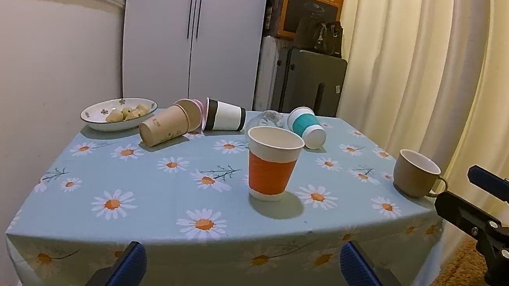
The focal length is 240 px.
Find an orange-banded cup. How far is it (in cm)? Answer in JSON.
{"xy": [275, 149], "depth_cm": 29.6}
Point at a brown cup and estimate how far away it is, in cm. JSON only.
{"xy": [170, 122], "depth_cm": 45.4}
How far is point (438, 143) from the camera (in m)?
0.741
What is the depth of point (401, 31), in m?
0.887
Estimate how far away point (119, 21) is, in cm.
126.7
